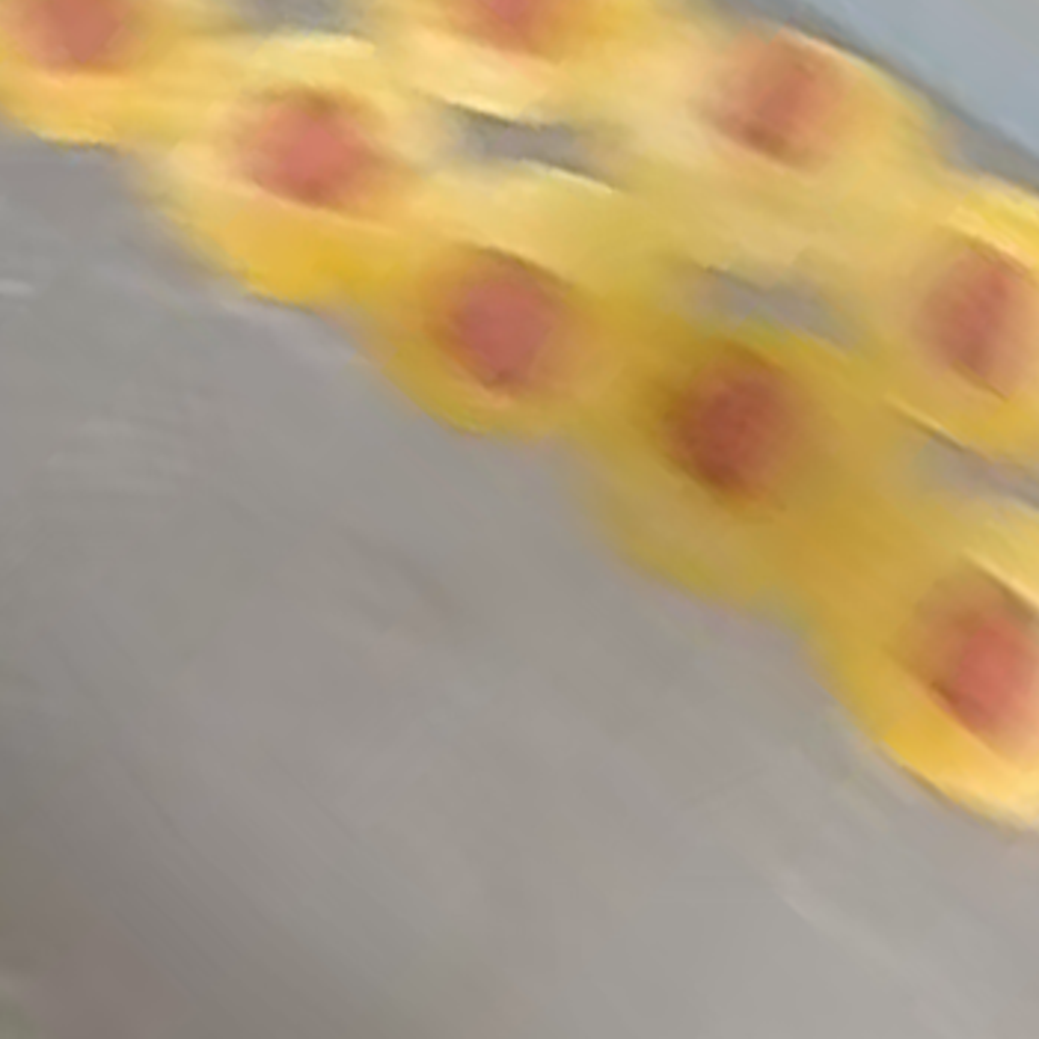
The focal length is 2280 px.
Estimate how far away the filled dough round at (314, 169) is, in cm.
65.8
